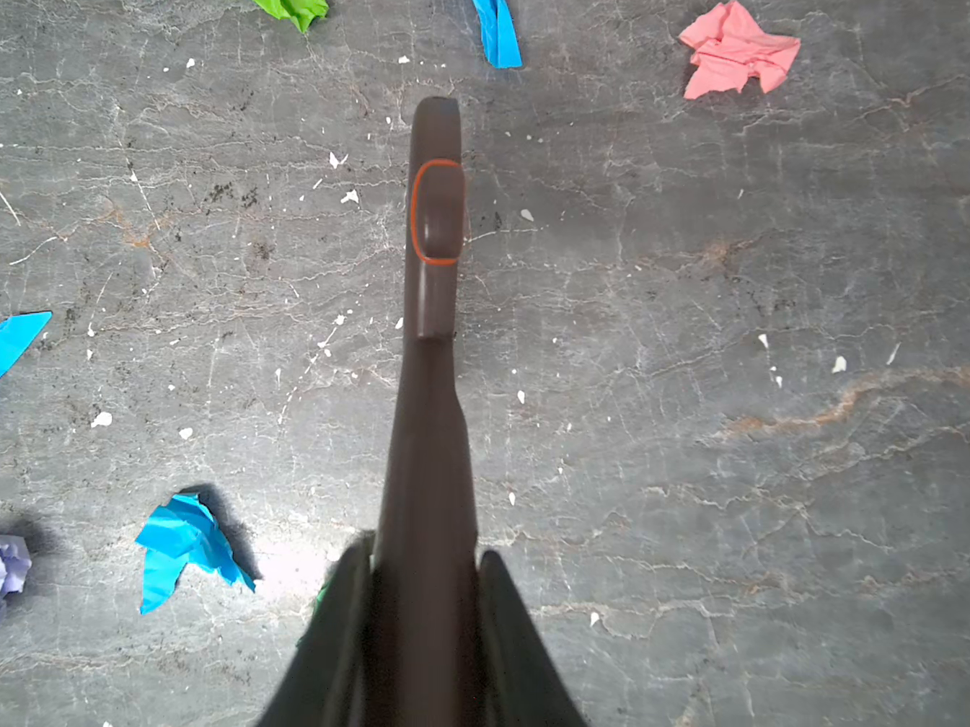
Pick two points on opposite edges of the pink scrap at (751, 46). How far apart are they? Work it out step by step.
Physical size ≈ 6.3 cm
Edges: (694, 51), (800, 42)
Size in pixels = √((800 - 694)² + (51 - 42)²) = 106 px
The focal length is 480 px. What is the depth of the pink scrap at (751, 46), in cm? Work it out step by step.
Depth = focal length · physical size / size in pixels = 480 · 6.3 / 106 = 28.5 cm
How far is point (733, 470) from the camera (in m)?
0.288
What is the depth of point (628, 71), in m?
0.310
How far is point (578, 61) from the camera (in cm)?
31.1
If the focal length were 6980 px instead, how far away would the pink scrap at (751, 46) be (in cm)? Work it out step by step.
Depth = focal length · physical size / size in pixels = 6980 · 6.3 / 106 = 414.8 cm
